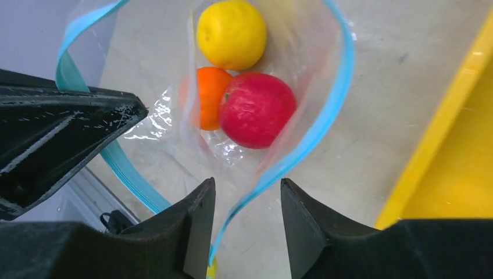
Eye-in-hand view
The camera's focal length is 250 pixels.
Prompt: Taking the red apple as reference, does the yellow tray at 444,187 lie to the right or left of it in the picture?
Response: right

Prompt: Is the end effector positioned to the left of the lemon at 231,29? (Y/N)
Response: N

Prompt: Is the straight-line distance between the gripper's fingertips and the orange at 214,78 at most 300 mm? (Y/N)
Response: Y

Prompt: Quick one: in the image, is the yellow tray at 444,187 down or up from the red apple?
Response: down

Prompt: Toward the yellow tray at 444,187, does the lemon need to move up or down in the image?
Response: down

